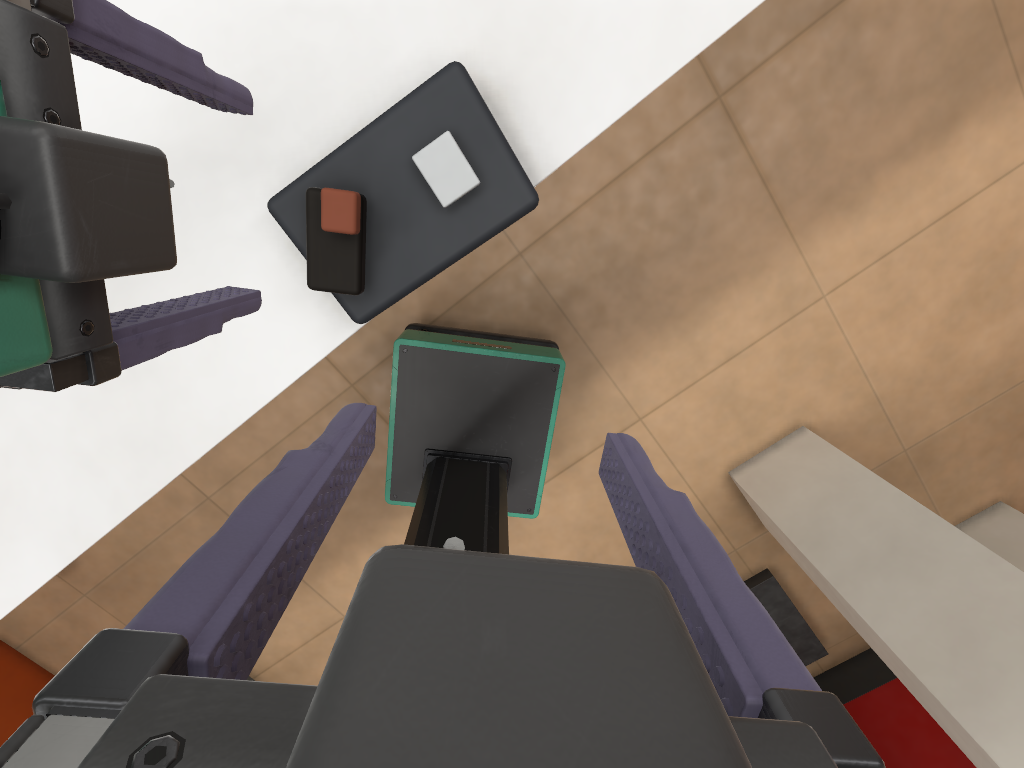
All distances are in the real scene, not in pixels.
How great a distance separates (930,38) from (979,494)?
4.428ft

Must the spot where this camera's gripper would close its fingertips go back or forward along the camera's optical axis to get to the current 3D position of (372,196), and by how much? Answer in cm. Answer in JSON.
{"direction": "forward", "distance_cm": 25.9}

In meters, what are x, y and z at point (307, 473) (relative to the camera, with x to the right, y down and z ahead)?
(-0.050, 0.022, 0.114)

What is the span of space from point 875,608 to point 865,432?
0.692 m

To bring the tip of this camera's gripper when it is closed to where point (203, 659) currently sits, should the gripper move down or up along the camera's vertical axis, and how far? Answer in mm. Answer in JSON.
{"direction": "down", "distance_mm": 20}

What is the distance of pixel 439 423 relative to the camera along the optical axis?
111.7 cm

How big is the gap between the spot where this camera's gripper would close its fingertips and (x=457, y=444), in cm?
98.5

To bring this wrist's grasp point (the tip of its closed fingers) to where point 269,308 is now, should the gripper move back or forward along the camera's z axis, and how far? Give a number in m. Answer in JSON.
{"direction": "forward", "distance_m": 0.349}

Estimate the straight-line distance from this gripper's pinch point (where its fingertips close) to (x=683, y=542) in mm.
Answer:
77

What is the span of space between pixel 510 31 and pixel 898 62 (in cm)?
121.8

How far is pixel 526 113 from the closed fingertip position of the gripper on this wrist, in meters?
0.411

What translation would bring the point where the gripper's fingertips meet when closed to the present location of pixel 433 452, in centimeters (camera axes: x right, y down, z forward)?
(-18.3, 14.6, 96.6)

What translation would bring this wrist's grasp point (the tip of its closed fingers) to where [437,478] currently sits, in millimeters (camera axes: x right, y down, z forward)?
(-157, 189, 866)

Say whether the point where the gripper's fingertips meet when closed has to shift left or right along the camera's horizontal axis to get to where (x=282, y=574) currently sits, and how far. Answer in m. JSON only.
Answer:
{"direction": "left", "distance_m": 0.037}

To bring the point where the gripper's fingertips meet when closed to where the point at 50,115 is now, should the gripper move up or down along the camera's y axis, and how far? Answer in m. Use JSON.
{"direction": "up", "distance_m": 0.085}

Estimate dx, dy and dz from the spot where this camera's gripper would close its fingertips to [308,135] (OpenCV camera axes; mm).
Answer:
(-194, -266, 295)

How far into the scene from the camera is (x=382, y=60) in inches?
17.46

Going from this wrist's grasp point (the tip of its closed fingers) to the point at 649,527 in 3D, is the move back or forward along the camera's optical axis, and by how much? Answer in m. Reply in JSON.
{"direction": "back", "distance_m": 0.048}

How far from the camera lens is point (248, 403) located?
0.551 m

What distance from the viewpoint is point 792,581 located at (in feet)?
5.277
